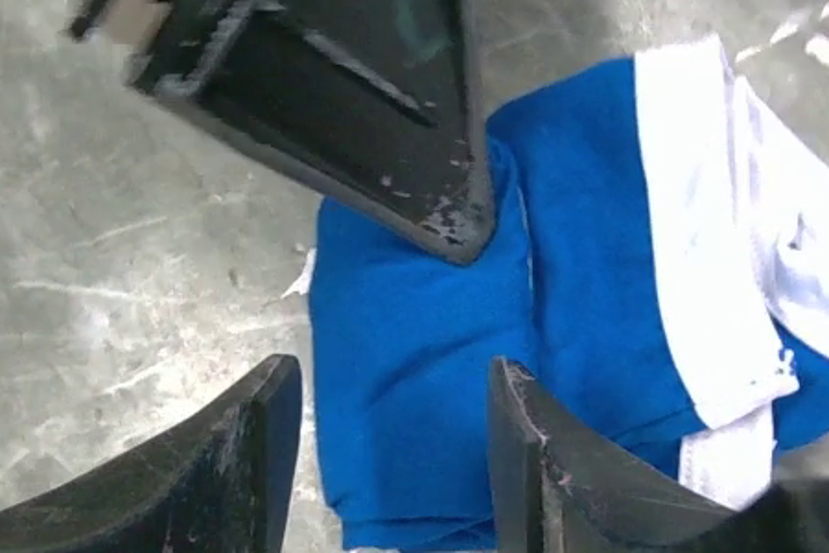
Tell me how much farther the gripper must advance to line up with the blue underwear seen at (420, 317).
1.0 inches
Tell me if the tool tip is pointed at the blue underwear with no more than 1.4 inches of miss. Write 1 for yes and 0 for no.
1
